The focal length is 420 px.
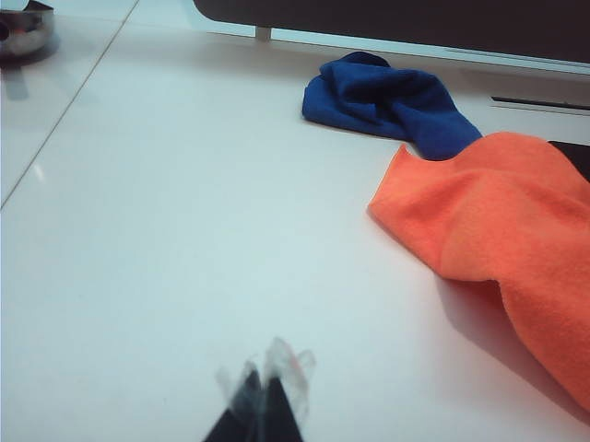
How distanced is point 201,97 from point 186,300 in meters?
0.28

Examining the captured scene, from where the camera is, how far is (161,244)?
0.32m

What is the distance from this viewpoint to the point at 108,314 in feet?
0.87

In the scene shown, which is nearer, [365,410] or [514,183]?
[365,410]

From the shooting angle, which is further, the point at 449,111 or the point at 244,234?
the point at 449,111

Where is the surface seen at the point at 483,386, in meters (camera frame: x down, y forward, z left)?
(0.103, 0.265, -0.114)

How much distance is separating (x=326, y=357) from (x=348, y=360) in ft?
0.05

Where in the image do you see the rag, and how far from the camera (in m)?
(503,231), 0.271 m

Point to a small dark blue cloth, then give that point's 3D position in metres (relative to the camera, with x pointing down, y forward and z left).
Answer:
(387, 97), at (-0.144, 0.482, -0.097)

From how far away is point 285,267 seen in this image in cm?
31.4

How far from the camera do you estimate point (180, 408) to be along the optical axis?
23.0 centimetres

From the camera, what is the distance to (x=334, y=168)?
0.42 m

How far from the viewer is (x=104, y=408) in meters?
0.23

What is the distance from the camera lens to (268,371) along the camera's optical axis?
0.25 m

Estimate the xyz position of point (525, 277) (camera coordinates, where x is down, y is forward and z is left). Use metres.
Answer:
(0.032, 0.245, -0.129)

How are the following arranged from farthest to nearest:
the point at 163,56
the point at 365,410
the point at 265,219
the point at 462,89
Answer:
the point at 462,89 → the point at 163,56 → the point at 265,219 → the point at 365,410

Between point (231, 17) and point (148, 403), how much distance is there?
21.24 inches

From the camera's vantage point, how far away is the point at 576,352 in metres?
0.24

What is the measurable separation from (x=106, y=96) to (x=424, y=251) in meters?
0.37
